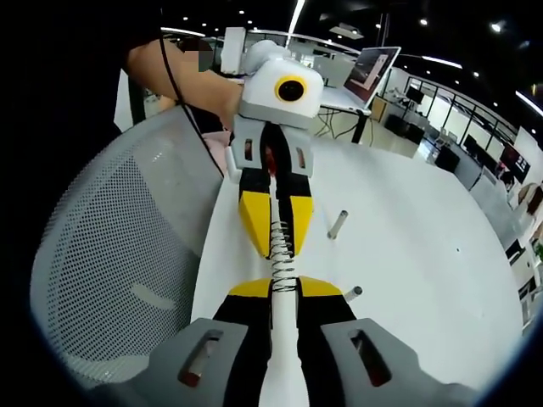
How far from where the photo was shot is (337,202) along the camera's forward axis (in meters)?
0.35

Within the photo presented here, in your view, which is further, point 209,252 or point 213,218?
point 213,218

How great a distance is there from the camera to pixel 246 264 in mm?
234

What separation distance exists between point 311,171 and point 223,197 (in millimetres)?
207

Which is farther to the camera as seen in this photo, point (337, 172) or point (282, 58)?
point (337, 172)

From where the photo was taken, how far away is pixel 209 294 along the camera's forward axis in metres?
0.19

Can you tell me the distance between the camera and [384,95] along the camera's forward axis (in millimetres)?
4064

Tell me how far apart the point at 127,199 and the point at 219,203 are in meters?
0.17

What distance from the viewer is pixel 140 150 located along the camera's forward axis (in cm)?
17.4

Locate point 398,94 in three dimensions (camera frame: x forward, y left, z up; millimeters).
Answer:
(3810, -3565, 3183)

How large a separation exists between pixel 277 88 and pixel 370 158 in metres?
0.52

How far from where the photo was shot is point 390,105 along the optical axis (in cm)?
371.9

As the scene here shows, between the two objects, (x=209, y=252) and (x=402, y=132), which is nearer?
(x=209, y=252)

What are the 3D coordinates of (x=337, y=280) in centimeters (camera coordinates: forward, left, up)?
(23.1, -8.3, -11.4)

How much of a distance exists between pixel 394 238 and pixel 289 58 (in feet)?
1.14

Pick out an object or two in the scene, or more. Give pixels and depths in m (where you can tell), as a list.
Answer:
- spring (282,249): 0.126 m
- chair (111,271)
- laptop (373,71): 0.409 m

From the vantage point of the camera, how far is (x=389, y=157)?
1.954 ft

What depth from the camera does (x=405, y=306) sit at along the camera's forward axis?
7.70 inches
